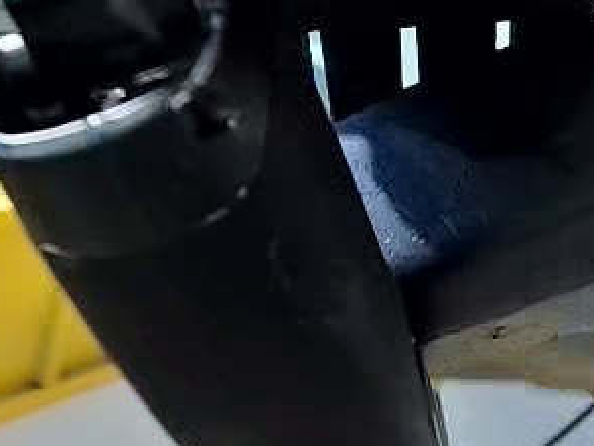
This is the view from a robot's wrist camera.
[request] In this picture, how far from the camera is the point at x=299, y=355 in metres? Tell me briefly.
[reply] Roughly 0.063 meters from the viewpoint.
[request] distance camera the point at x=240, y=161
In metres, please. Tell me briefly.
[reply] Estimated at 0.053 meters.
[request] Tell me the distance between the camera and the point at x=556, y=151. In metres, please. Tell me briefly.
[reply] 0.069 meters.
